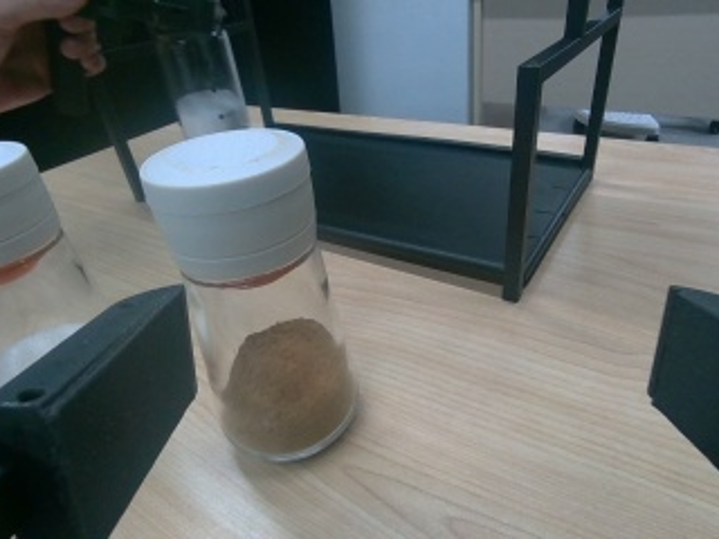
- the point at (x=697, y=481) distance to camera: 0.210m
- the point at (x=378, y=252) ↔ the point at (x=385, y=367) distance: 0.136m
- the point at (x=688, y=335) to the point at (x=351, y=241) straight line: 0.348m
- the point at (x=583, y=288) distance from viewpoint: 0.336m
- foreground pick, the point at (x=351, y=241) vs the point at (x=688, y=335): the point at (x=688, y=335)
